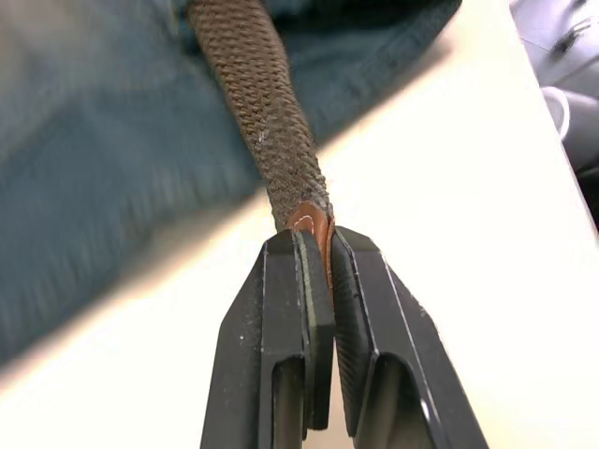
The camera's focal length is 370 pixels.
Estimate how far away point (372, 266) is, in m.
0.07
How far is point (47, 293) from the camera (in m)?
0.17
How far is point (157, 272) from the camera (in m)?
0.18
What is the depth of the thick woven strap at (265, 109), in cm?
14.9
